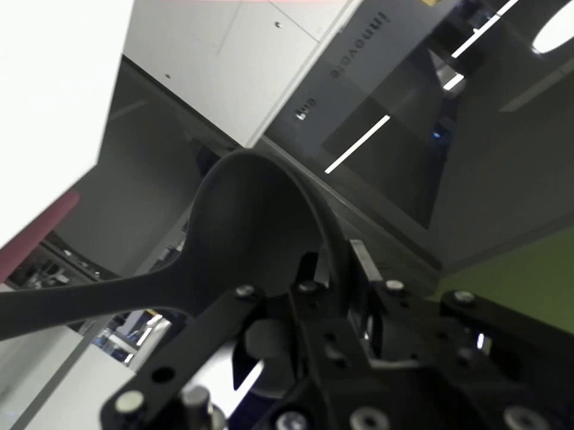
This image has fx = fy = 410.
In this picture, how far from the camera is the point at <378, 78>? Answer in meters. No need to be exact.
2.2
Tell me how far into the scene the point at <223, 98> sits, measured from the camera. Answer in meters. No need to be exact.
2.1
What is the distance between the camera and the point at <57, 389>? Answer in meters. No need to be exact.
2.2
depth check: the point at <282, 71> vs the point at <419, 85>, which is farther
point at <419, 85>
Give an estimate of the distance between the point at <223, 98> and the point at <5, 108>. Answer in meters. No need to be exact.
1.4
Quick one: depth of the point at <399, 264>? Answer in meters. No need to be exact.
3.1
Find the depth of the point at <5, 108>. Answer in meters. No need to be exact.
0.8
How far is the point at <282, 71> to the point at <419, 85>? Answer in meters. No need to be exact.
1.0
